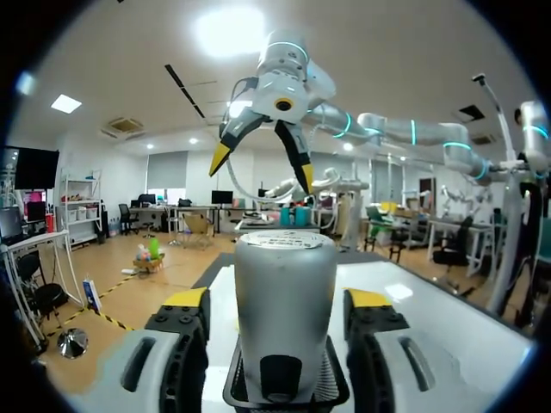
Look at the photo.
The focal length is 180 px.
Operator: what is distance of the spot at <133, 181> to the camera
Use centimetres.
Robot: 413.9 cm, roughly.
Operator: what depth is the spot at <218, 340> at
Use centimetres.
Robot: Approximately 22.1 cm.
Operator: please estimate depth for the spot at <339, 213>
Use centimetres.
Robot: Roughly 435.7 cm from the viewpoint.
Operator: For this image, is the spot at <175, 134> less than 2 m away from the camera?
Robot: no
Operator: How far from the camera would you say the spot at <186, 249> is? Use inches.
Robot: 124.3 in.
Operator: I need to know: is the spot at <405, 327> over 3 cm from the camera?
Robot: yes
